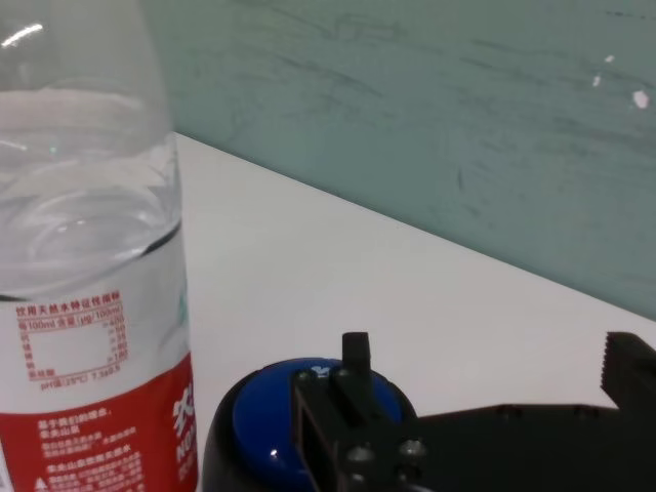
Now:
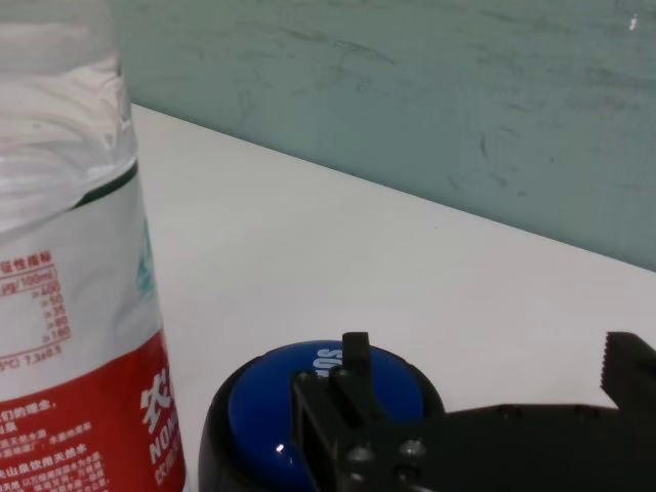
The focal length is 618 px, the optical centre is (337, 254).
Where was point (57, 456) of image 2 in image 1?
[108, 454]
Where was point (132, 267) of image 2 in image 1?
[175, 301]
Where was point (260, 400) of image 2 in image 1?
[261, 409]
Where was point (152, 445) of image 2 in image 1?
[178, 447]
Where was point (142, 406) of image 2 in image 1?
[174, 414]
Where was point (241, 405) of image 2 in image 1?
[244, 413]
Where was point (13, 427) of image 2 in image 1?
[76, 430]
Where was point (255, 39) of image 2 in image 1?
[251, 63]
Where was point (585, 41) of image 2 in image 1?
[555, 93]
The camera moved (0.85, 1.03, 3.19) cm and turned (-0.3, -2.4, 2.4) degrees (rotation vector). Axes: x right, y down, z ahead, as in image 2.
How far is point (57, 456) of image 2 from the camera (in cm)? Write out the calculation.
In image 1: (108, 454)
Lens distortion: small
Without the rotation = (108, 454) rotated by (0.3, 2.4, -2.4) degrees = (146, 456)
Shift in x = 146 - 57 = 89 px
Pixels from centre = 146 - 337 = -191 px
Depth = (focal length * move right - pixels from centre * move ahead) / shift = (618 * 0.85 - (-191) * 3.19) / 89 = (525.3 - (-609.29)) / 89 = 1134.59 / 89 = 12.7 cm
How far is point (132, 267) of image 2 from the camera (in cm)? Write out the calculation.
In image 1: (175, 301)
Lens distortion: small
Without the rotation = (175, 301) rotated by (0.3, 2.4, -2.4) degrees = (204, 303)
Shift in x = 204 - 132 = 72 px
Pixels from centre = 204 - 337 = -133 px
Depth = (focal length * move right - pixels from centre * move ahead) / shift = (618 * 0.85 - (-133) * 3.19) / 72 = (525.3 - (-424.27)) / 72 = 949.57 / 72 = 13.2 cm
